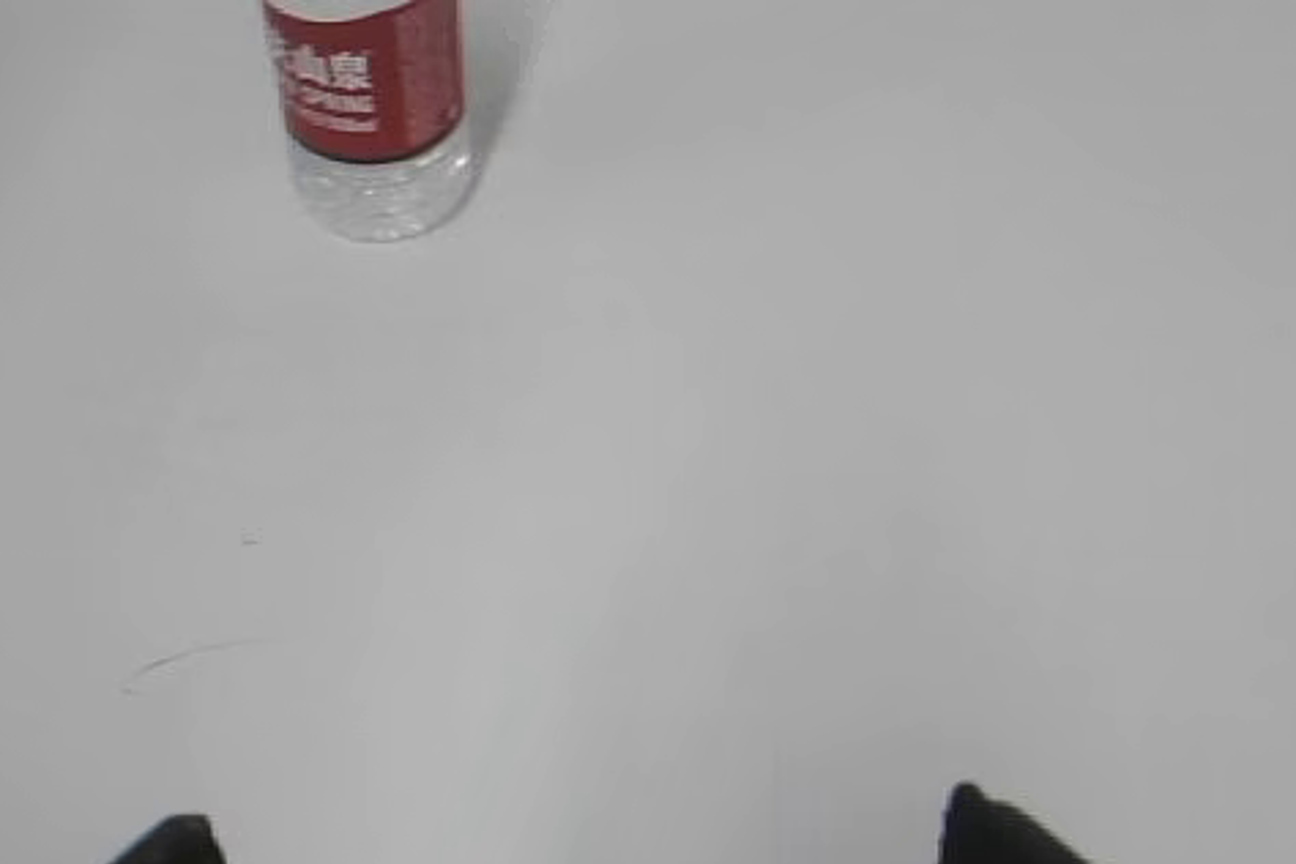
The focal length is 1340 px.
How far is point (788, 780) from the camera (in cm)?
36.0
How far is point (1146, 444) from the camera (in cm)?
42.4
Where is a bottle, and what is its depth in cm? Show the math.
Position in the image: (367, 69)
Opposite edges: (288, 123), (462, 109)
Size in pixels = sqrt((462 - 288)^2 + (123 - 109)^2) = 175 px
Physical size ≈ 5.7 cm
Distance from the camera = focal length * physical size / size in pixels = 1340 * 5.7 / 175 = 43.6 cm
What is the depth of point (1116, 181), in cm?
49.2
